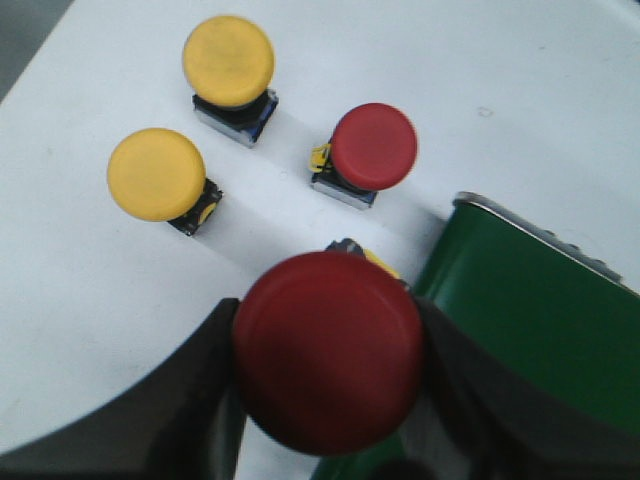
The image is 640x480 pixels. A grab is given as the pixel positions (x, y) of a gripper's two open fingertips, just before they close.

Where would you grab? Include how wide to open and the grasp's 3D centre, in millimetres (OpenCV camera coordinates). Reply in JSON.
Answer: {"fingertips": [[125, 236], [213, 134]], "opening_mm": 61, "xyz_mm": [-69, -16, 226]}

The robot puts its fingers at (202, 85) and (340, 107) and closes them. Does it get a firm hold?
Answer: No

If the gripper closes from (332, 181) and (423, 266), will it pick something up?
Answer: No

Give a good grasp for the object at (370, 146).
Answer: [[317, 114], [404, 204]]

